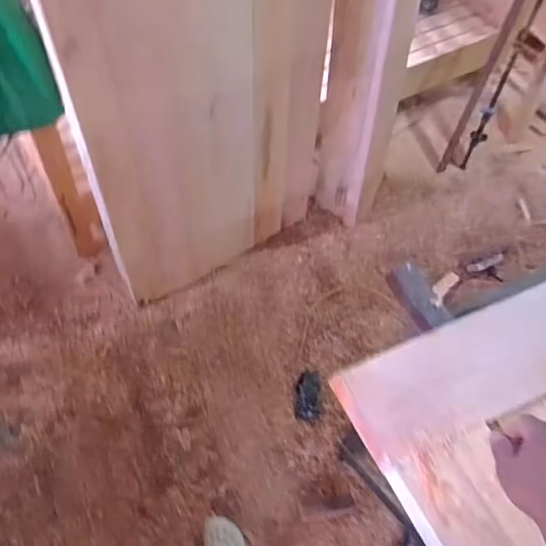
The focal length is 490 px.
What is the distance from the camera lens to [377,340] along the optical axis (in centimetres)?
175.1

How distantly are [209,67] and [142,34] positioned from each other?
19.7 cm

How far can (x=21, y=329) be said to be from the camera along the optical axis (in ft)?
5.212

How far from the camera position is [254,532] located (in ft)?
4.452

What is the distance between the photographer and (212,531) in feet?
4.205

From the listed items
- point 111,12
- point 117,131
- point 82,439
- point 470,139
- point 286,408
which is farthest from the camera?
point 470,139

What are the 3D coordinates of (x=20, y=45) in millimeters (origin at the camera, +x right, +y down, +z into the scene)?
(-543, -472, 1089)

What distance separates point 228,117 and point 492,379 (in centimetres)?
101.2

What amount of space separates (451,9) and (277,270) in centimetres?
143.9

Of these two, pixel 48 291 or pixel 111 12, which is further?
pixel 48 291

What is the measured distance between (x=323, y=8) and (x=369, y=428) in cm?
119.8

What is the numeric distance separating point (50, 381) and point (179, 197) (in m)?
0.724

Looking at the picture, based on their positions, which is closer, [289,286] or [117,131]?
[117,131]

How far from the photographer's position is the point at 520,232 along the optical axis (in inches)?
86.03

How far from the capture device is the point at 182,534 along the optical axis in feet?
4.269

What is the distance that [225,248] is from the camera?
70.07 inches

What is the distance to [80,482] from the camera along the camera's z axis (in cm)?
134.1

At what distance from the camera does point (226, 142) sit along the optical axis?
4.929 ft

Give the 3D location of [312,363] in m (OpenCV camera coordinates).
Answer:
(0.125, 0.315, 1.656)

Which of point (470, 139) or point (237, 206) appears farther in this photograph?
point (470, 139)

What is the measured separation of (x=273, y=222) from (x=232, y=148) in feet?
1.361

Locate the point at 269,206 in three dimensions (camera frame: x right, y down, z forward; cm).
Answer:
(-2.6, -21.7, 180.7)

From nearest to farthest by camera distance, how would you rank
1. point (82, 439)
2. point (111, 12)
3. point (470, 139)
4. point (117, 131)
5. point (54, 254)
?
1. point (111, 12)
2. point (117, 131)
3. point (82, 439)
4. point (54, 254)
5. point (470, 139)
